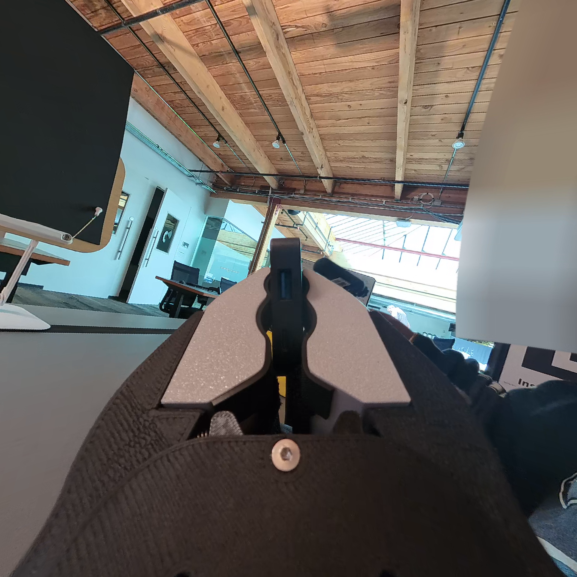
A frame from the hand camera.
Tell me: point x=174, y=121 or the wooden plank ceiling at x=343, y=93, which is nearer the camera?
The wooden plank ceiling at x=343, y=93

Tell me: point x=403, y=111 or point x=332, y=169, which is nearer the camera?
Point x=403, y=111

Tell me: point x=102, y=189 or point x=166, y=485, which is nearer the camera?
Point x=166, y=485

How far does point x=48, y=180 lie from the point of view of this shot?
1.4 feet

